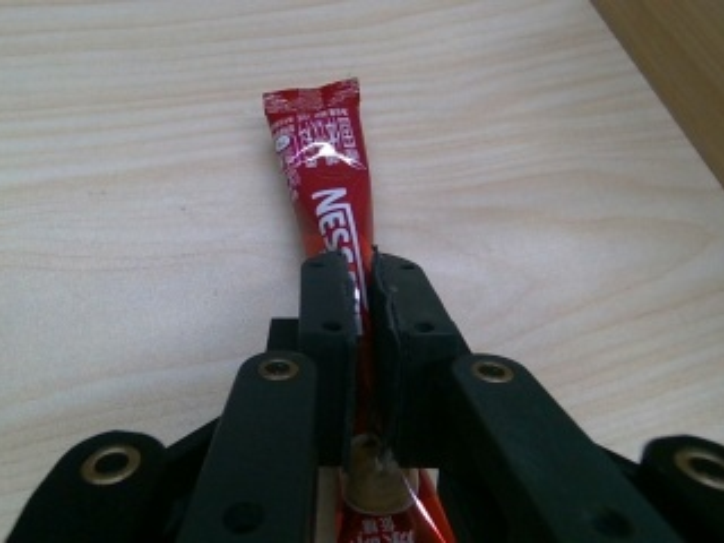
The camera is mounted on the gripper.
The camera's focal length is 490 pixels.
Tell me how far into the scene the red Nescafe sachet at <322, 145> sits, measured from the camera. roughly 4.5in
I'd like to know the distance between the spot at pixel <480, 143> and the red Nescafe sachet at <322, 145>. roughly 2.4in
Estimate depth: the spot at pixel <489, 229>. roughly 5.5in
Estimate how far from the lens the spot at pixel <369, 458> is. roughly 3.5in
